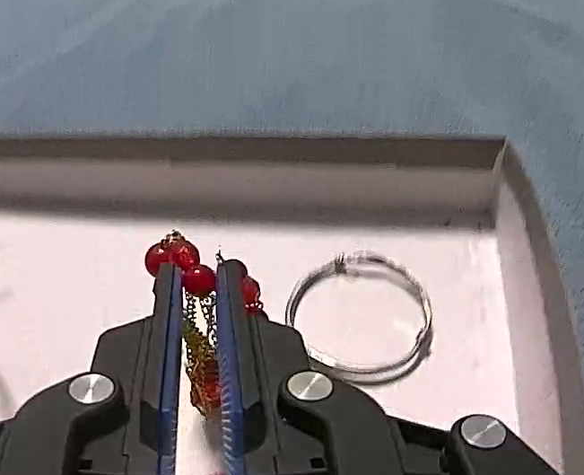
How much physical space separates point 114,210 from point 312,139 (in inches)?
3.68

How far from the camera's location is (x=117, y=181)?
8.80 inches

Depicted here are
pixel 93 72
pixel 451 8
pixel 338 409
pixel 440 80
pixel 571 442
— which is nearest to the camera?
pixel 338 409

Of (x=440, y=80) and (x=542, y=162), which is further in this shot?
(x=440, y=80)

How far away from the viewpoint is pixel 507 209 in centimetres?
19.1

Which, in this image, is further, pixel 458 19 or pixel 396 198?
pixel 458 19

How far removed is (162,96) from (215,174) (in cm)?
11.0

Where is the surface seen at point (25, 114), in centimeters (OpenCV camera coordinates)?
(-15.7, -7.1, 29.5)

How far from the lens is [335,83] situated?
0.995 ft

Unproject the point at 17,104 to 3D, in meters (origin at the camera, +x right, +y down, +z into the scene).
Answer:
(-0.169, -0.080, 0.304)

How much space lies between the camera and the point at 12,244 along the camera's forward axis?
22.0 cm

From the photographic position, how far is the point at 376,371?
17.1 cm

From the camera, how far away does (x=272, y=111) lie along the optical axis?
0.925ft

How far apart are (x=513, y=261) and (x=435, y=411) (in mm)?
58

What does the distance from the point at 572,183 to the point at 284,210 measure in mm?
129

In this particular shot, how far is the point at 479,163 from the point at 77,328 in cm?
15.9

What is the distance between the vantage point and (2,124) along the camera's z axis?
0.289 meters

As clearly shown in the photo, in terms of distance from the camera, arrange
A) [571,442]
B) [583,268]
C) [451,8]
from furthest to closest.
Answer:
[451,8], [583,268], [571,442]

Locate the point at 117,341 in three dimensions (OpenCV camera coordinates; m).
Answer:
(-0.030, 0.019, 0.092)

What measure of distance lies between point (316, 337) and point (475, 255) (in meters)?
0.068

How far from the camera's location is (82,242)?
220 mm

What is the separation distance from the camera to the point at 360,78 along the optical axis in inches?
12.01

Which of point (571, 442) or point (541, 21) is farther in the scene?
point (541, 21)
